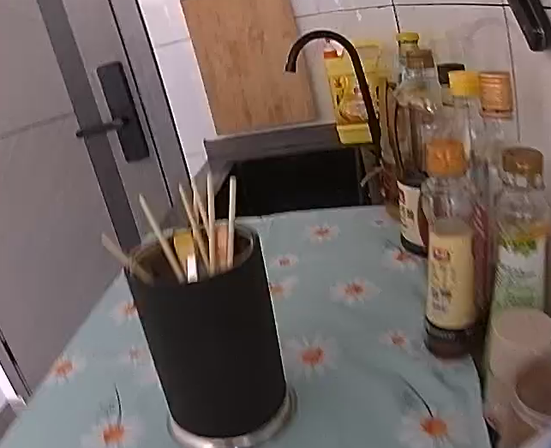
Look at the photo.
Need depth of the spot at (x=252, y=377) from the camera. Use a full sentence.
The spot at (x=252, y=377) lies at roughly 40.0 centimeters from the camera.
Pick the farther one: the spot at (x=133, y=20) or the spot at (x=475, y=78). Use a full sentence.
Seen from the camera, of the spot at (x=133, y=20) and the spot at (x=475, y=78) the further one is the spot at (x=133, y=20).
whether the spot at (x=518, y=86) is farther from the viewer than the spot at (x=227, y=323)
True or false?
true
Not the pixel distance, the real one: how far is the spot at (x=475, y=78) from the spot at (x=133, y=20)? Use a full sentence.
The spot at (x=475, y=78) and the spot at (x=133, y=20) sit about 101.9 centimeters from each other.
